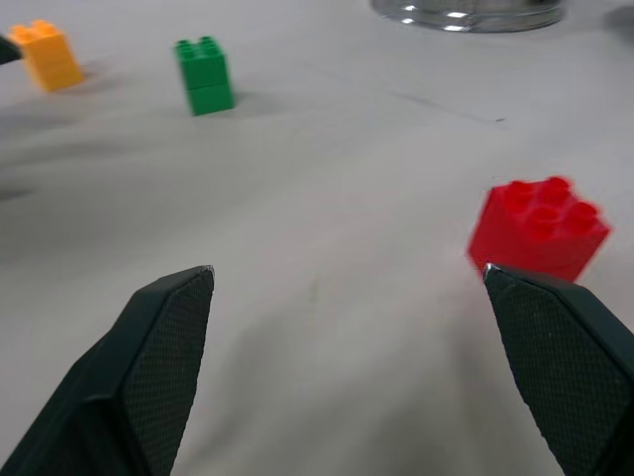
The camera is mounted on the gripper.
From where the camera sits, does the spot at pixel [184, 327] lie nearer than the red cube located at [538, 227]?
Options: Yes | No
Yes
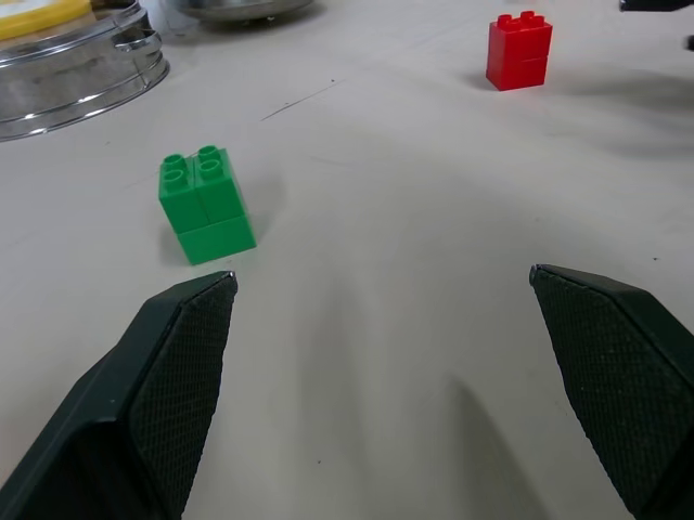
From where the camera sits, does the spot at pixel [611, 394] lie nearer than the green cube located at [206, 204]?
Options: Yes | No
Yes
